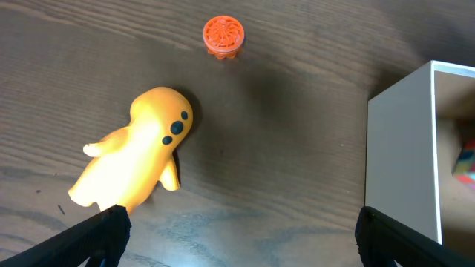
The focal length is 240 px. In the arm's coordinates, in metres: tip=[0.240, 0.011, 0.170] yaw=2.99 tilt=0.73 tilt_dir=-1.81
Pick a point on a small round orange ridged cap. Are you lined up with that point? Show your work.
Small round orange ridged cap: pixel (223, 30)
Where the gripper would land if lowered straight down: (224, 207)
Offset right in the picture: about -0.009 m
Offset up in the picture: about 0.211 m
Picture right, in the arm's axes = (cos(yaw), sin(yaw)) = (cos(2.99), sin(2.99)) = (-0.989, 0.151)
Picture up, in the arm's axes = (-sin(yaw), cos(yaw)) = (-0.151, -0.989)
Move = offset right * picture right + offset up * picture up = -0.009 * (-0.989, 0.151) + 0.211 * (-0.151, -0.989) = (-0.023, -0.210) m
New position = tip + move = (0.240, 0.011) + (-0.023, -0.210) = (0.217, -0.199) m
Length of the move = sqrt((-0.023)^2 + (-0.210)^2) = 0.211 m
Lined up (within 0.02 m)? 0.211 >= 0.02, so no
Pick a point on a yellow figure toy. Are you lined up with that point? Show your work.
Yellow figure toy: pixel (132, 163)
Where the gripper would land if lowered straight down: (224, 207)
Offset right in the picture: about -0.087 m
Offset up in the picture: about 0.039 m
Picture right, in the arm's axes = (cos(yaw), sin(yaw)) = (cos(2.99), sin(2.99)) = (-0.989, 0.151)
Picture up, in the arm's axes = (-sin(yaw), cos(yaw)) = (-0.151, -0.989)
Move = offset right * picture right + offset up * picture up = -0.087 * (-0.989, 0.151) + 0.039 * (-0.151, -0.989) = (0.080, -0.052) m
New position = tip + move = (0.240, 0.011) + (0.080, -0.052) = (0.320, -0.041) m
Length of the move = sqrt(0.080^2 + (-0.052)^2) = 0.095 m
Lined up (within 0.02 m)? 0.095 >= 0.02, so no
